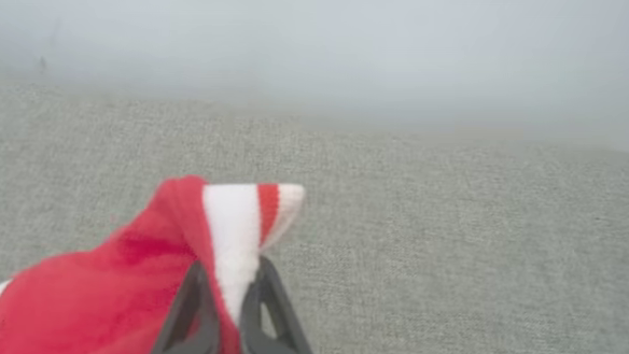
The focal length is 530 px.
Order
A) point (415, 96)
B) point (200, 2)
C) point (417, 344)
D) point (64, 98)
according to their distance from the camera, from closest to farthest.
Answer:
point (417, 344) < point (64, 98) < point (200, 2) < point (415, 96)

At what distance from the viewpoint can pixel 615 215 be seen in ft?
0.860

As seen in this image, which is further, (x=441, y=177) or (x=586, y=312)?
(x=441, y=177)

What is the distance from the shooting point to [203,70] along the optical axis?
1.318 feet

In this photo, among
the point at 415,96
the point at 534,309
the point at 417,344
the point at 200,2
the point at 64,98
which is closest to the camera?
the point at 417,344

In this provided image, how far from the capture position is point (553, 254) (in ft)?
0.759

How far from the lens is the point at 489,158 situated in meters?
0.278

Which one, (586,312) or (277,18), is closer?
(586,312)

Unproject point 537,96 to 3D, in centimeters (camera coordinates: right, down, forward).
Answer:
(16.3, -5.7, 42.1)

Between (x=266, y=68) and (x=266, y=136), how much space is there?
0.505 feet

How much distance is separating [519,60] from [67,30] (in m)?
0.320

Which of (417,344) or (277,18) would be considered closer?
(417,344)

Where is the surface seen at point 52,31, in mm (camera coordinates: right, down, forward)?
(-187, -105, 376)

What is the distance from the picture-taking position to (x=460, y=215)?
0.784ft

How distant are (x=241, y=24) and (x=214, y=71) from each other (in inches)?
1.66

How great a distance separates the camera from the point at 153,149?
0.238 m

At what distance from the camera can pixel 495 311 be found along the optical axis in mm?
203

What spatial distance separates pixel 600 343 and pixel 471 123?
0.257 meters

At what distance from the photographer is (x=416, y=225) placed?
0.229 metres

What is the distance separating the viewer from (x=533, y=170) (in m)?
0.278

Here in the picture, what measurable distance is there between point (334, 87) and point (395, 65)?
46 mm

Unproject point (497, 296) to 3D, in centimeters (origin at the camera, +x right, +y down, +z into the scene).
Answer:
(7.1, 4.7, 20.8)

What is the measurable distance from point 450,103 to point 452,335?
26.3 centimetres
